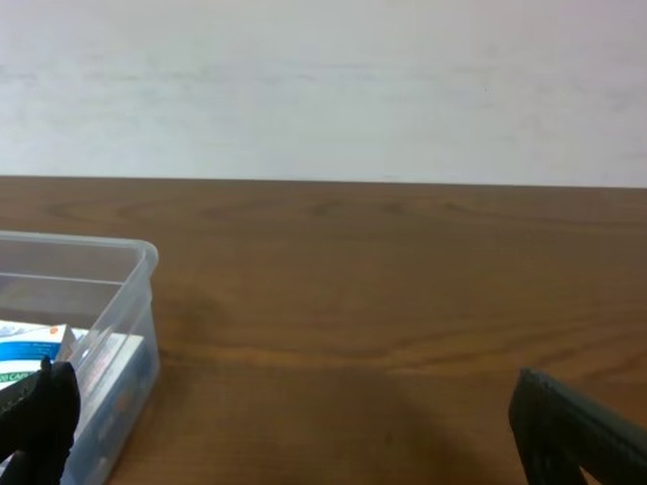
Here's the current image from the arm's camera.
Question: Of the container at column 130, row 310 and the white wall at column 298, row 81, which has the smaller depth?
Answer: container

Question: closest to cam between the spot at pixel column 282, row 361 and the spot at pixel column 123, row 104?
Answer: spot at pixel column 282, row 361

Question: Can you estimate how far the white wall at column 298, row 81 is from the spot at pixel column 368, row 147, in m? Just the number.
Answer: 0.125

Question: Let me know the depth of the spot at pixel column 88, row 291. Use m. Just the number.
Answer: 0.301

